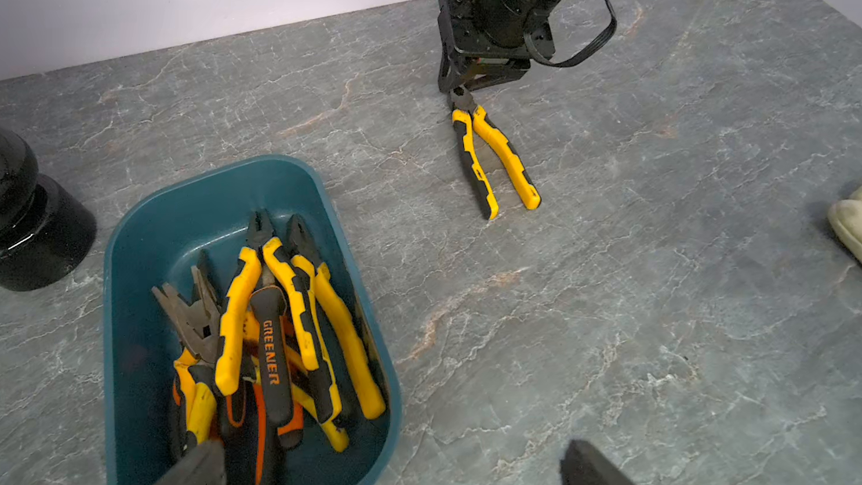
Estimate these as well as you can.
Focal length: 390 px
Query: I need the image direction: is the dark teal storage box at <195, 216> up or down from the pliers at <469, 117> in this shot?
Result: down
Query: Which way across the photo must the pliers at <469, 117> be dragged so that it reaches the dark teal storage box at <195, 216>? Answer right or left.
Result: left
